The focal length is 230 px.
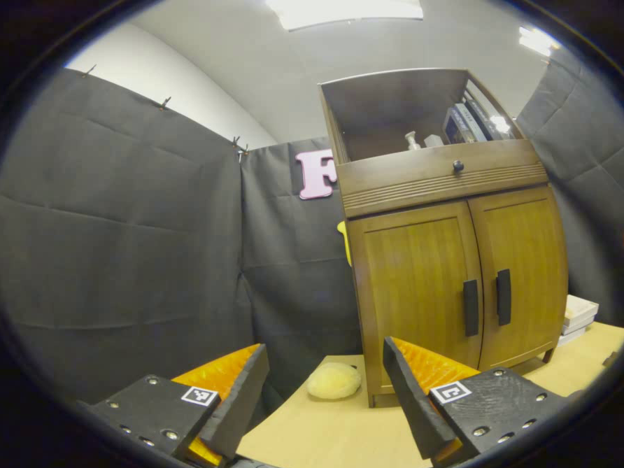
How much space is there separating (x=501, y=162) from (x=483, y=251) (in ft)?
0.795

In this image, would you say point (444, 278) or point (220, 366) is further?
point (444, 278)

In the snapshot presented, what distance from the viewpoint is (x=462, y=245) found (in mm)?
356

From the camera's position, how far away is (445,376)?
76mm

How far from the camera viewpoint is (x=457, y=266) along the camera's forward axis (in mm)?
352

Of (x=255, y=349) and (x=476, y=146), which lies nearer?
(x=255, y=349)

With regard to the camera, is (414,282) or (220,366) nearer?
(220,366)

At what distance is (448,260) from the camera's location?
361mm

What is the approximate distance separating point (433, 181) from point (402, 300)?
10.78 inches

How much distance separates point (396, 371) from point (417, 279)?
31.1cm

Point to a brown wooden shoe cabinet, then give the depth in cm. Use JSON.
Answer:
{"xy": [434, 187], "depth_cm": 39.1}

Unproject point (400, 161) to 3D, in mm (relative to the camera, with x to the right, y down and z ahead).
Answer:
(187, -176, 428)

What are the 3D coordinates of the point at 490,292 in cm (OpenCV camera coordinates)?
(34.1, 13.0, 31.5)

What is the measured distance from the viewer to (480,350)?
0.971 ft

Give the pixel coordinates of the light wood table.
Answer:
(337,431)

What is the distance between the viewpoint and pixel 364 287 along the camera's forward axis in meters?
0.406

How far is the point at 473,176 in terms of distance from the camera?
0.364 meters

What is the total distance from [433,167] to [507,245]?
0.794 feet

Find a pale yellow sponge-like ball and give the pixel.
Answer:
(333,381)

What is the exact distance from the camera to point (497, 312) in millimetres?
297
